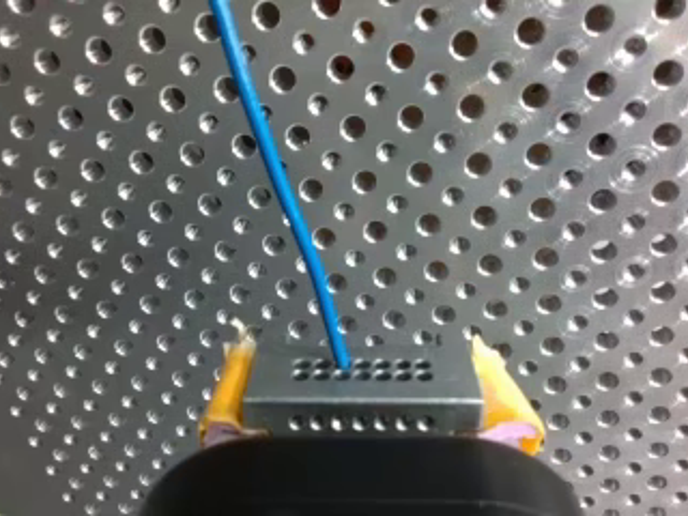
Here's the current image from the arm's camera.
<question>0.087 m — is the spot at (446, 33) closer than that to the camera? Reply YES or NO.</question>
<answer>NO</answer>
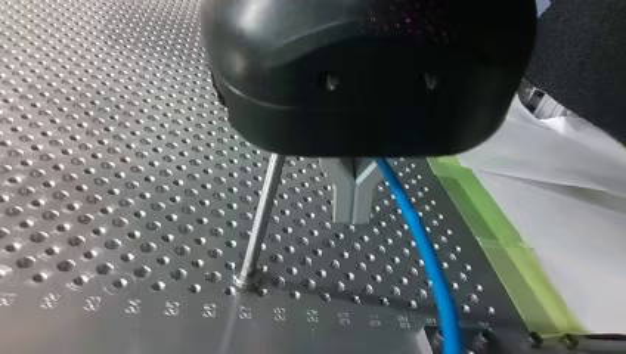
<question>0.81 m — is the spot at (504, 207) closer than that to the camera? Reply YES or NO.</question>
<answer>YES</answer>
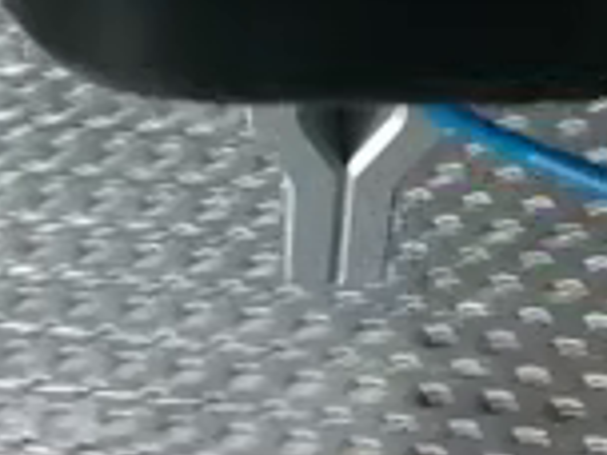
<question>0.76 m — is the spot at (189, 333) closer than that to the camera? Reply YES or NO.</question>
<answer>YES</answer>
